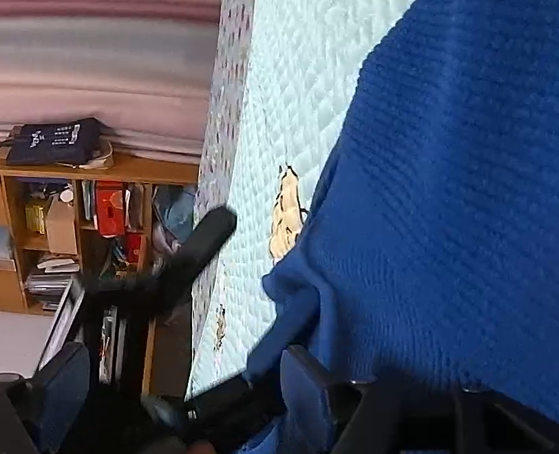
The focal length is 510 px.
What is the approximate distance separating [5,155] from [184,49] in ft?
3.214

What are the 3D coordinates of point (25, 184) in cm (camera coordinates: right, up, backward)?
(-124.2, 21.5, -230.5)

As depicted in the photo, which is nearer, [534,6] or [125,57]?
[534,6]

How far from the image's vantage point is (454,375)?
10.7 centimetres

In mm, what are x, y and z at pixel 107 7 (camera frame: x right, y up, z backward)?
(-713, 959, -1986)

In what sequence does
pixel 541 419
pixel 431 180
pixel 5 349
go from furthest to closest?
pixel 5 349, pixel 431 180, pixel 541 419

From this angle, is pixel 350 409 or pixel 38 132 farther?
pixel 38 132

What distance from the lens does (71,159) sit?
6.966 ft

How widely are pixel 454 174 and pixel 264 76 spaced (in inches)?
14.58

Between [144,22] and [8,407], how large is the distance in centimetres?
222.7

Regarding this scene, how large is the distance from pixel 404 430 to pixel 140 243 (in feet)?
7.883

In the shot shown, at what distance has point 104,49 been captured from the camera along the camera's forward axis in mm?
2081

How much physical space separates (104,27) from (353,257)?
7.235 ft

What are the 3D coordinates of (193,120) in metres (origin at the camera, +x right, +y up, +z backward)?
(-0.376, 0.477, -2.246)

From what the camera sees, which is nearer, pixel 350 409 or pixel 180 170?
pixel 350 409

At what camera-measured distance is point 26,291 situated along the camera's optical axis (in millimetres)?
2531

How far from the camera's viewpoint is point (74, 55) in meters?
2.082

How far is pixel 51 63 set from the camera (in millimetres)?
2087

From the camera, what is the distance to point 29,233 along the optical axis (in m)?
2.418

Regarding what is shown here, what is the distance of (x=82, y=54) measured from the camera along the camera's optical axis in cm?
208.1

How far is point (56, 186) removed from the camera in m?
2.278

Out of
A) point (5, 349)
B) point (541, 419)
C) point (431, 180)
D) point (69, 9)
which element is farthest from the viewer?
point (5, 349)

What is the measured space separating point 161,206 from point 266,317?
207.3cm
